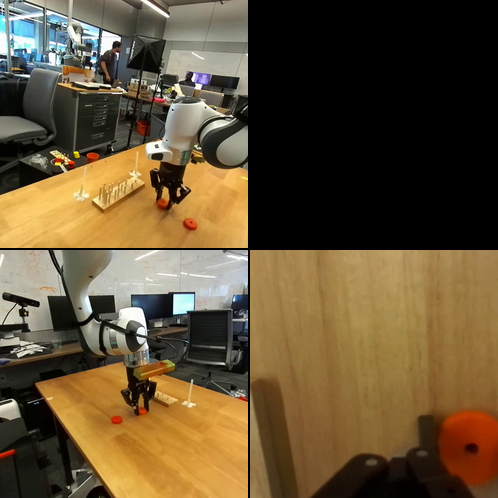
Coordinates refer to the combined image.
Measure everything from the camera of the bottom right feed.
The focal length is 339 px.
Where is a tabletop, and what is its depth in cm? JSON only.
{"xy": [361, 331], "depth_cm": 16.0}
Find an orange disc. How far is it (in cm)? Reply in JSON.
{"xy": [473, 465], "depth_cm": 16.2}
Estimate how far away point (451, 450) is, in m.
0.161
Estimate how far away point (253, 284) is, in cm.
15.6
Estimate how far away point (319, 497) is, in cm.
10.0
